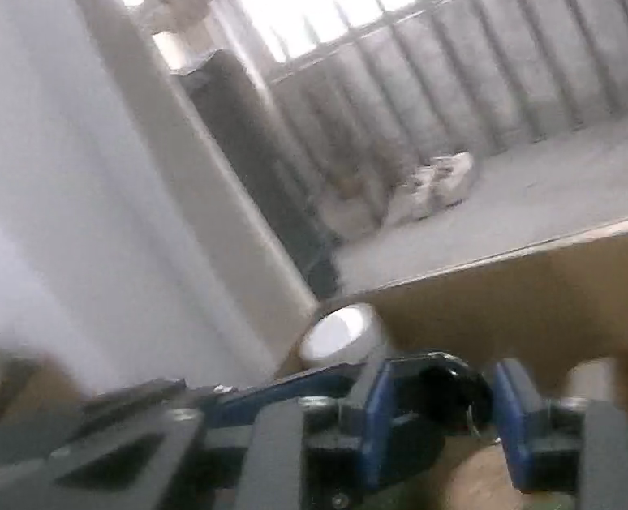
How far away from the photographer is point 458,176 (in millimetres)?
1927

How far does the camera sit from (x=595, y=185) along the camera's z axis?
1526 mm

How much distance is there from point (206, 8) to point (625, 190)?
5.807 feet

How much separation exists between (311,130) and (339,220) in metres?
0.485

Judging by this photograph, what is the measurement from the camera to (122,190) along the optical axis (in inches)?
48.04

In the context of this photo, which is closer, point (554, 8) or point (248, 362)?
point (248, 362)

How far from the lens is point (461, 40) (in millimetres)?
1928

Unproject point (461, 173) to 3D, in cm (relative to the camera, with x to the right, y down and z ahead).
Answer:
(48.1, -26.9, 193.5)

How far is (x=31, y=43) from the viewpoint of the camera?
1093 millimetres

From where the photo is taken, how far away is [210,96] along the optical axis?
5.266 ft

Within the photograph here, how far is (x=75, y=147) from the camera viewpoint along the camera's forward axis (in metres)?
1.169

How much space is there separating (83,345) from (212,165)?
470 millimetres

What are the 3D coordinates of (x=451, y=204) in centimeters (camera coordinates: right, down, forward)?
(44.6, -16.5, 192.8)

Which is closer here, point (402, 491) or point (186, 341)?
point (402, 491)

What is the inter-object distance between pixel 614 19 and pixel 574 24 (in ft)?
0.438

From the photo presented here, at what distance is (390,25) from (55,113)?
1296mm

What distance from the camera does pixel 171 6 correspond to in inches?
87.92

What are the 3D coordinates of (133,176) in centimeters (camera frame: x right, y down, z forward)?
(-36.7, -15.3, 117.0)

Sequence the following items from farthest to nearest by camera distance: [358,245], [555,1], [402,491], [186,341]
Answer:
[358,245] > [555,1] > [186,341] > [402,491]

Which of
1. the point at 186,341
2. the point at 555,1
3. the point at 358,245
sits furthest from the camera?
the point at 358,245

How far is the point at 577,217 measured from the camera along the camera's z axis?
4.770 ft

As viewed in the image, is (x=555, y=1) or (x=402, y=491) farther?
(x=555, y=1)

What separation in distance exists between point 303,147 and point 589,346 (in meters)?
2.200
